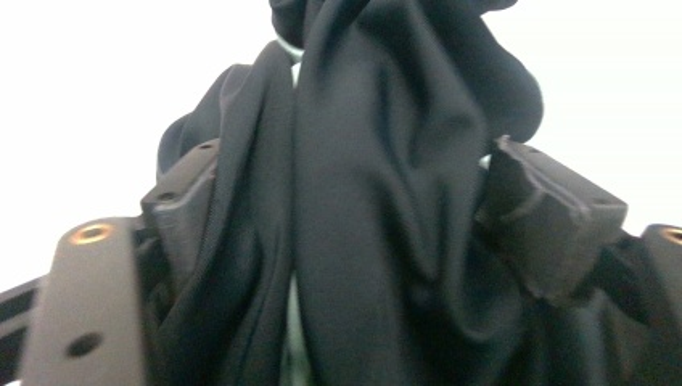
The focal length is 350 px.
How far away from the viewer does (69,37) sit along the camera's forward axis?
20.1cm

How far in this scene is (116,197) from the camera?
0.557 feet

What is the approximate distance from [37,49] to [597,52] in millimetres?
362

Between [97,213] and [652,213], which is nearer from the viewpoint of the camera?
[97,213]

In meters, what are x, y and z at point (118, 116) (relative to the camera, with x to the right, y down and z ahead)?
(-0.120, -0.041, 0.186)

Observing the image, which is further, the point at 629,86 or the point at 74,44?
the point at 629,86

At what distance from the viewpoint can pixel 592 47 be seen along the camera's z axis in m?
0.25

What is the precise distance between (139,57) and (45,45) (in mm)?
49

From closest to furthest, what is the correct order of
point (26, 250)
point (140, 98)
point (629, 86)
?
1. point (26, 250)
2. point (140, 98)
3. point (629, 86)

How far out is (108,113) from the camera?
186 mm

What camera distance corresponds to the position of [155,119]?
0.620 feet

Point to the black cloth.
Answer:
(378, 201)

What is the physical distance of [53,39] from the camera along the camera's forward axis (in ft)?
0.65

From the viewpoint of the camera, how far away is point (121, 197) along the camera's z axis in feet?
0.56

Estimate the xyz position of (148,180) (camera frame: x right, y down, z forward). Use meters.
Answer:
(-0.097, -0.006, 0.175)

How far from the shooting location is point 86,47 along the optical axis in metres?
0.20

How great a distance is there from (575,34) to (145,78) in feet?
0.96

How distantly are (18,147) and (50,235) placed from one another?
0.05m
